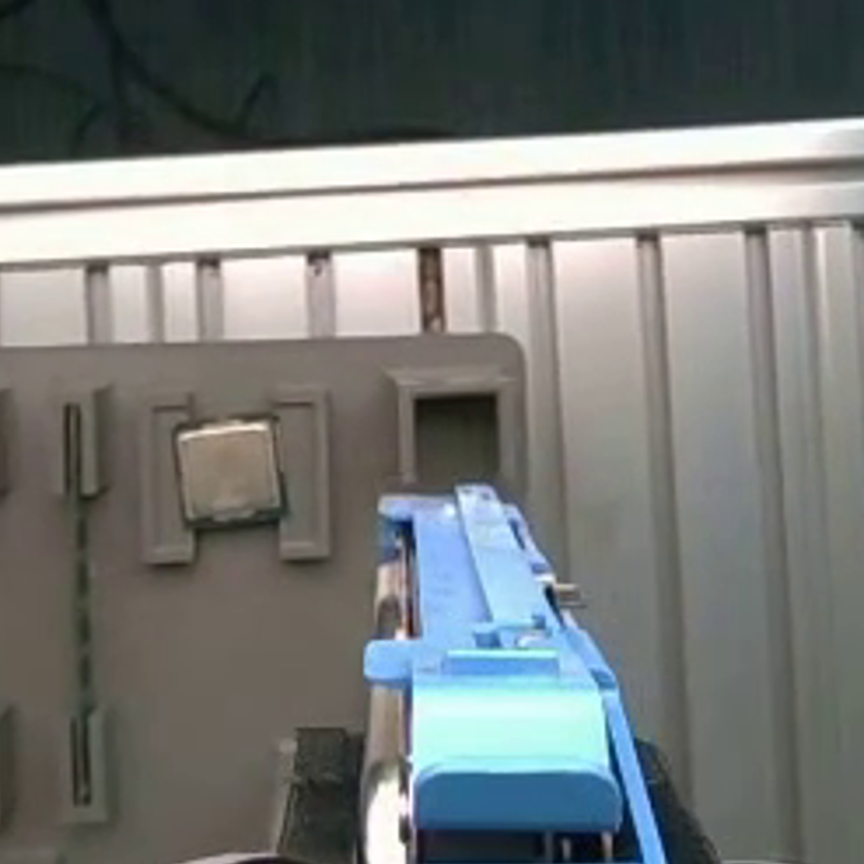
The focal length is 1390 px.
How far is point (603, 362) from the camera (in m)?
0.50
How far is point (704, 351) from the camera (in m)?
0.50
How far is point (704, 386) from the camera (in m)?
0.50
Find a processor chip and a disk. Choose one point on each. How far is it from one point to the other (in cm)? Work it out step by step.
Processor chip: at (225, 470), depth: about 47.7 cm
Disk: at (498, 753), depth: about 11.5 cm
Offset across the image: about 7.2 cm
Depth offset = 47.7 - 11.5 = 36.2 cm
Total distance = sqrt(offset across the image^2 + depth offset^2) = sqrt(7.2^2 + 36.2^2) = 36.9 cm
